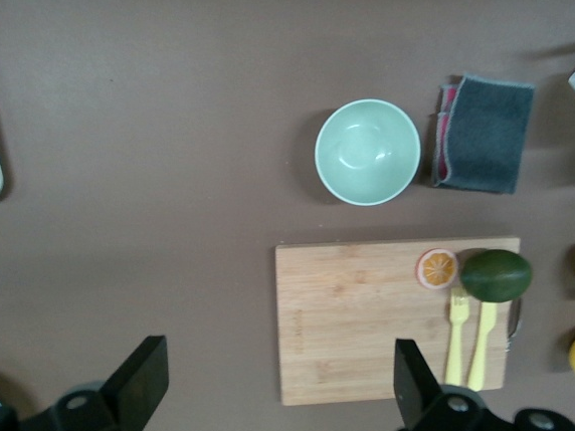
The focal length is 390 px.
Operator: how far forward must the claw go to be level with the cutting board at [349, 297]
Robot: Approx. 349 millimeters.
Operator: whats the distance gripper tips -> the orange slice
Robot: It measures 398 millimeters.
Operator: For alignment with the cutting board, what lateral step should the arm take?
Robot: Roughly 67 millimeters right.
